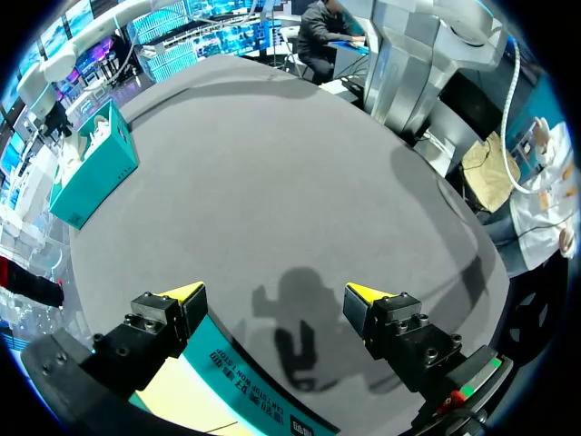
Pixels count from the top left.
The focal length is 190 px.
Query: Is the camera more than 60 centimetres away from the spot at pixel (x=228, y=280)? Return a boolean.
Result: False
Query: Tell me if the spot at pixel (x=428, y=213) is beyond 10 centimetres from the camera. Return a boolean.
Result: True
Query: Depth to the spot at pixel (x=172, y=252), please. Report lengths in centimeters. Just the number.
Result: 31.7
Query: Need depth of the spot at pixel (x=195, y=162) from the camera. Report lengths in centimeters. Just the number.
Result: 40.0
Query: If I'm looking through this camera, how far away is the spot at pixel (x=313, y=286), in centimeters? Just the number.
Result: 29.5
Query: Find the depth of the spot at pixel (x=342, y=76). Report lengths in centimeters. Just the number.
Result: 95.3
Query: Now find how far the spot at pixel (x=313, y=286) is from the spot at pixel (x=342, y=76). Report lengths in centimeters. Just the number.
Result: 125.5
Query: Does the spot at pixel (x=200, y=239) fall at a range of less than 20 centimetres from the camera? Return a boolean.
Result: False
